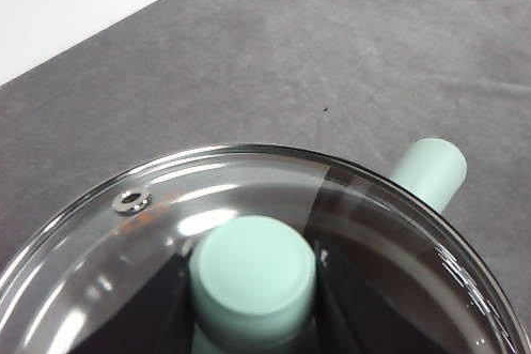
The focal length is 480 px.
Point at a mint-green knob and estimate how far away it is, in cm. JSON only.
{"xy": [251, 267], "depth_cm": 11.0}
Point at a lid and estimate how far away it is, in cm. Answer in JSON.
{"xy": [92, 257], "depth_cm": 16.9}
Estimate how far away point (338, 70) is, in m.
0.513
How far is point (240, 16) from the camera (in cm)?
59.5
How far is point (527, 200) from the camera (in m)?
0.383
